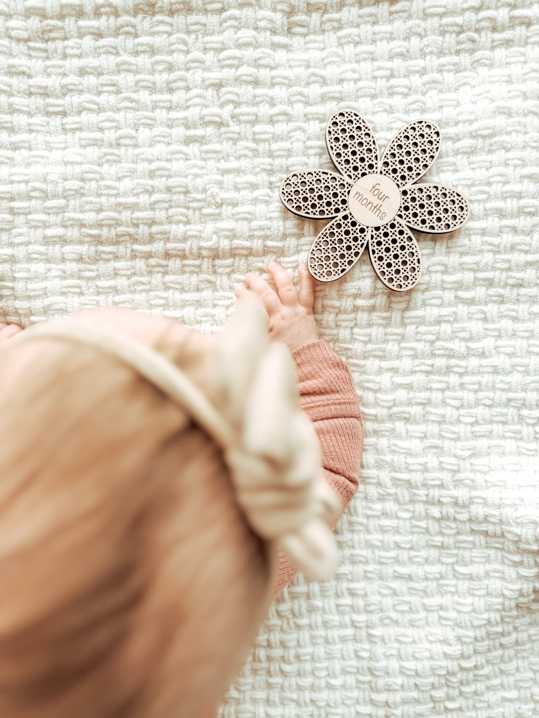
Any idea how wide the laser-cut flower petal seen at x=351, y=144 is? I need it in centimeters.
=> about 3.6 centimeters
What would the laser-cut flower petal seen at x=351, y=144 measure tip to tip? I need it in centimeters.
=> about 5.2 centimeters
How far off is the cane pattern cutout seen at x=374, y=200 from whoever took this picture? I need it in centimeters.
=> about 47.1 centimeters
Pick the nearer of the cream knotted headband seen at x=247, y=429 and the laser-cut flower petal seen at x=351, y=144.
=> the cream knotted headband
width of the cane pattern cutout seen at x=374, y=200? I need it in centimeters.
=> about 13.8 centimeters
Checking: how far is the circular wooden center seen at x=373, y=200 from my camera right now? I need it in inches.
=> about 18.5 inches
